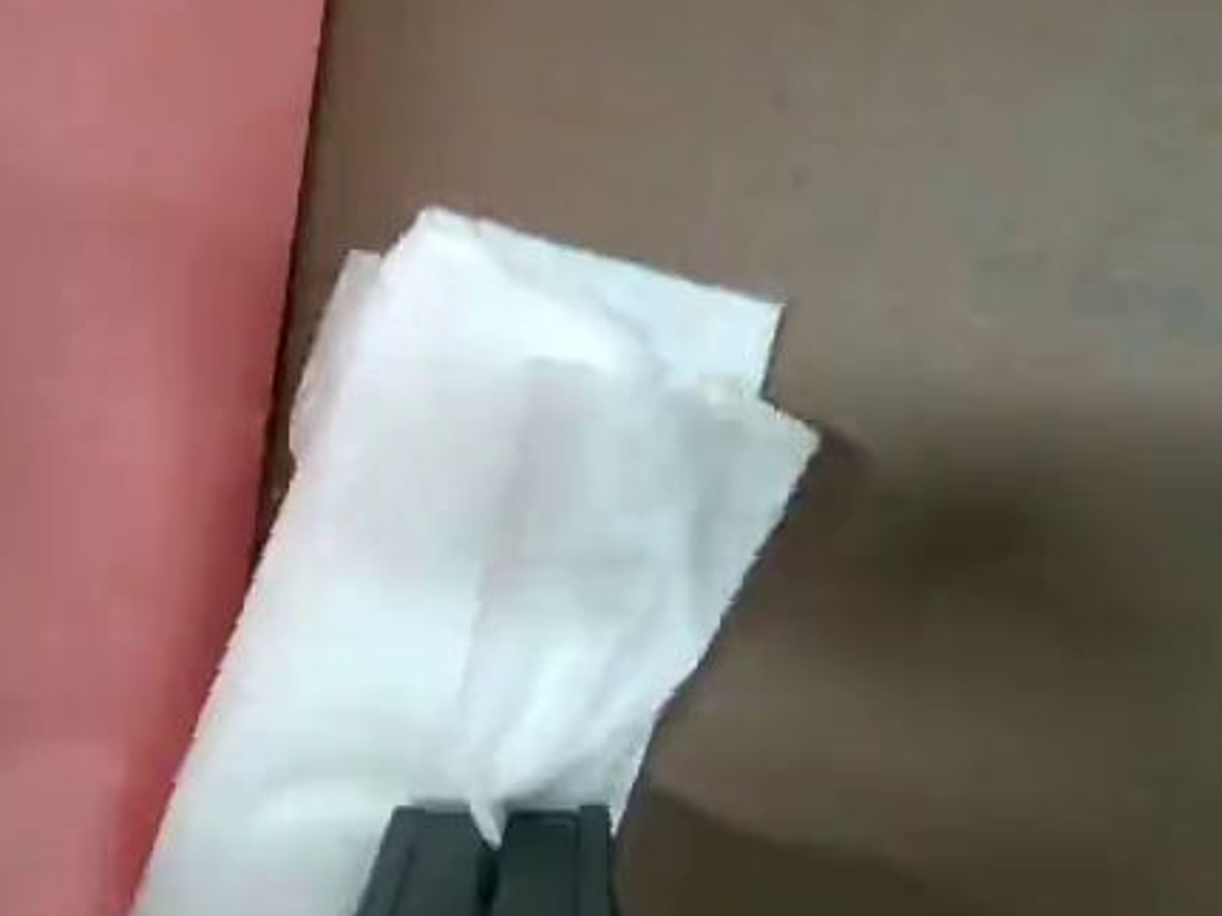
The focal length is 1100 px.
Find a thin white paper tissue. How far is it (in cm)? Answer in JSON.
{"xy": [545, 480], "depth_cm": 16.0}
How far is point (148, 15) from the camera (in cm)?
15.1
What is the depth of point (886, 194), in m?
0.16
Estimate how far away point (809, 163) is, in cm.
16.5
